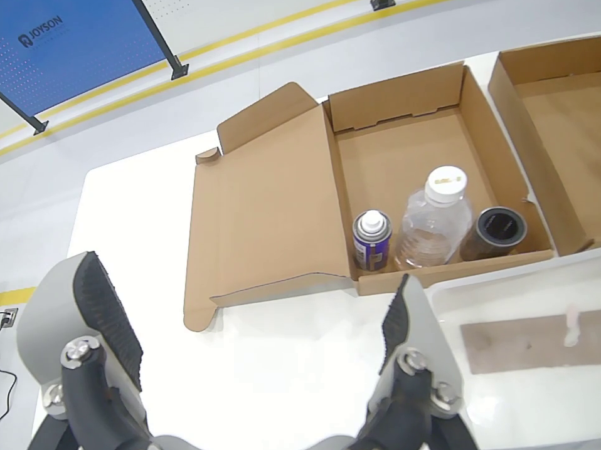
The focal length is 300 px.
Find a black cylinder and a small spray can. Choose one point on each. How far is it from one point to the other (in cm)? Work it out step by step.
Black cylinder: pixel (499, 231), depth ≈ 33.6 cm
Small spray can: pixel (372, 239), depth ≈ 34.6 cm
Offset across the image ≈ 14.7 cm
Depth offset = 34.6 − 33.6 = 1.0 cm
Total distance = √(offset across the image² + depth offset²) = √(14.7² + 1.0²) = 14.7 cm
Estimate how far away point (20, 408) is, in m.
1.440
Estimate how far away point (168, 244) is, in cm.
55.7
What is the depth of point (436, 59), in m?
1.582
